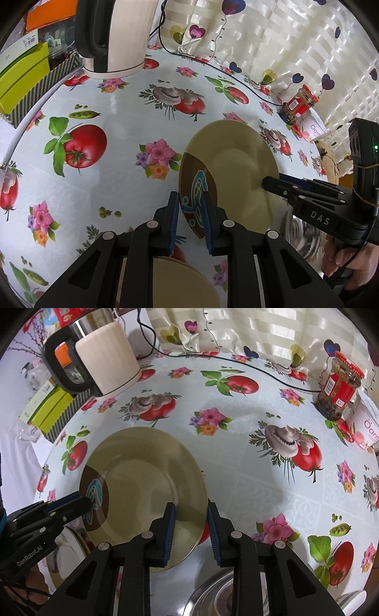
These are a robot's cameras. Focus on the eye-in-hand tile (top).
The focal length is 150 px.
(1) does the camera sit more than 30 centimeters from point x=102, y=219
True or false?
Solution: false
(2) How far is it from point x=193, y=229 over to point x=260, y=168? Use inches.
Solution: My estimate is 4.7 inches.
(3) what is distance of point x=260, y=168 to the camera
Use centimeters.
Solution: Its depth is about 17.7 centimeters.
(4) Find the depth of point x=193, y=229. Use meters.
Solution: Roughly 0.115 meters from the viewpoint.
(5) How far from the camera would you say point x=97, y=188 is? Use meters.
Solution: 0.139 meters from the camera.
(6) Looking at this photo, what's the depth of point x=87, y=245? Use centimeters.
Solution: Roughly 10.6 centimeters.
